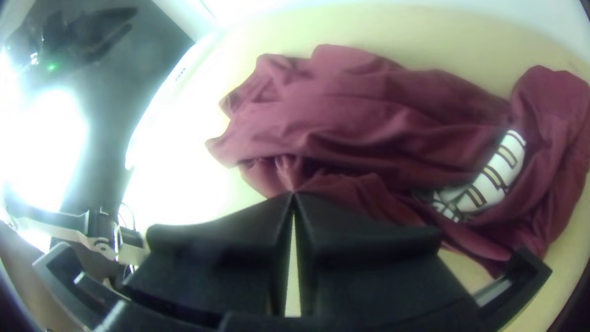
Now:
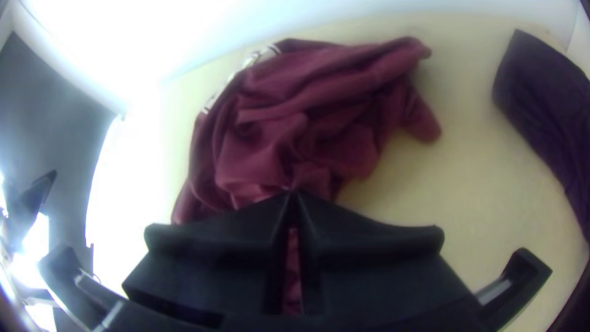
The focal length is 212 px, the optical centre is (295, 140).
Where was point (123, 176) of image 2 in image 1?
[218, 95]
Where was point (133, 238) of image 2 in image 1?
[222, 175]
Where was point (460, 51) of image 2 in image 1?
out of view
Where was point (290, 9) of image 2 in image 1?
out of view
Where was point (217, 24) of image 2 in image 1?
out of view
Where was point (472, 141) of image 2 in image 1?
out of view
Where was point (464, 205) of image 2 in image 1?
out of view
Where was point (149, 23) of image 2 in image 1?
out of view
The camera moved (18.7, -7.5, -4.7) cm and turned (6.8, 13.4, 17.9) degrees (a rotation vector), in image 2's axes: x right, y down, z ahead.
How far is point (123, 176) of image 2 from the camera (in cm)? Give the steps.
In image 1: (218, 95)
Lens distortion: too large to triangulate
Estimated depth ≈ 41.6 cm
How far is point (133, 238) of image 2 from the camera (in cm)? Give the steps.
In image 1: (222, 175)
Lens distortion: too large to triangulate
Estimated depth ≈ 30.0 cm
